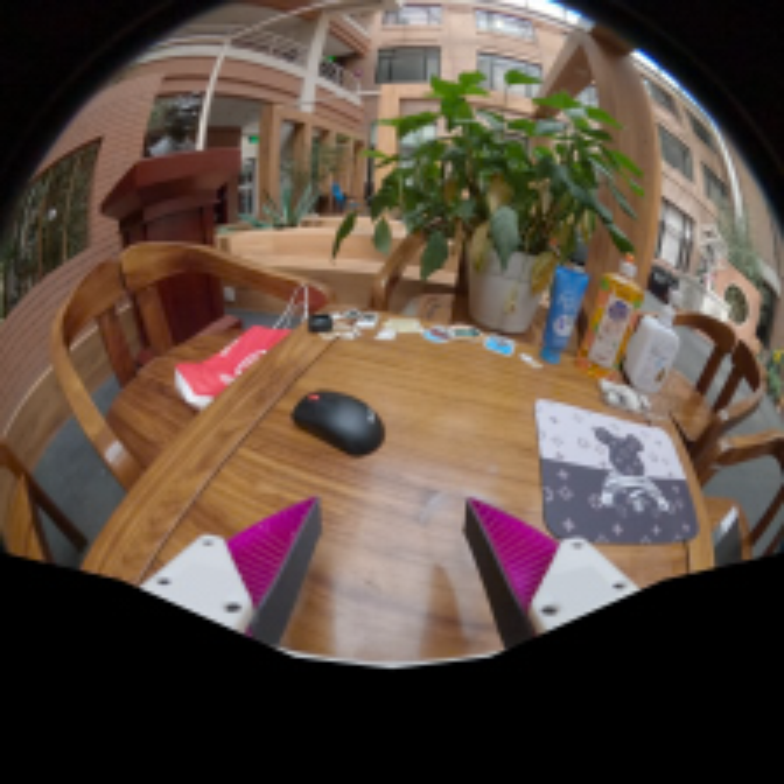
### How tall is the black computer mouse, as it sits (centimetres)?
2.9

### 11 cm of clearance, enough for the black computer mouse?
Yes.

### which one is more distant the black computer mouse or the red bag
red bag

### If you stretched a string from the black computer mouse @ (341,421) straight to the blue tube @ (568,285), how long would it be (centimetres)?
38.9

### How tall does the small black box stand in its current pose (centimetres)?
1.9

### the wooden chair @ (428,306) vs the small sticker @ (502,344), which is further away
wooden chair

